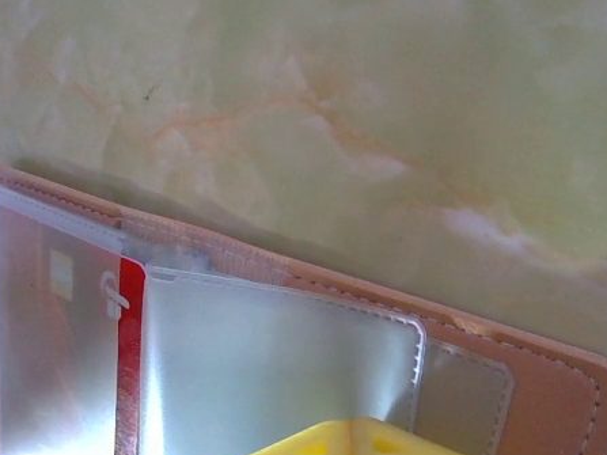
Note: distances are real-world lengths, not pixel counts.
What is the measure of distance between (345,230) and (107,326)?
6.1cm

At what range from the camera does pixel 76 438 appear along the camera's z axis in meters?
0.136

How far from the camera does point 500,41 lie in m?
0.076

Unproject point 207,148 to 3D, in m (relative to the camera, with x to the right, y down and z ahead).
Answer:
(-0.020, -0.016, 0.110)

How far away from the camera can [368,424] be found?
3.35 inches

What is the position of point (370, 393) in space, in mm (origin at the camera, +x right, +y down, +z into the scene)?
(12, 29, 93)

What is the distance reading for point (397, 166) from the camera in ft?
0.288

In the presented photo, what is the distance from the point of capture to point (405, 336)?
0.089 metres

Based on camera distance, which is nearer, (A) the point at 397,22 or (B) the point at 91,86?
(A) the point at 397,22

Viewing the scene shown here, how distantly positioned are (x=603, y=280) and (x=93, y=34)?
116 millimetres

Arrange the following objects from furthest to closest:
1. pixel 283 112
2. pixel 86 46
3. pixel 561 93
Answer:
1. pixel 86 46
2. pixel 283 112
3. pixel 561 93

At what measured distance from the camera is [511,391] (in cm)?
8.2

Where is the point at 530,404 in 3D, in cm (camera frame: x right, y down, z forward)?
(3.6, 2.8, 8.0)

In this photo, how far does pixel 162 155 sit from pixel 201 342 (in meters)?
0.041

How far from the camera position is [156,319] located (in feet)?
0.369

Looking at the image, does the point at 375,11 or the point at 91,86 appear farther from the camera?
the point at 91,86

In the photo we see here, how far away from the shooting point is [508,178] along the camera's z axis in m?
0.078

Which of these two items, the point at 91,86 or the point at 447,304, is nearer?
the point at 447,304

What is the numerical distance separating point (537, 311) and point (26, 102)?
0.132 m

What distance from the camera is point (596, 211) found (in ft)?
0.236

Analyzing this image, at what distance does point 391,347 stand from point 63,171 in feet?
0.313

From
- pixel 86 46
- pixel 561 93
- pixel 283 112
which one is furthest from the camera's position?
pixel 86 46
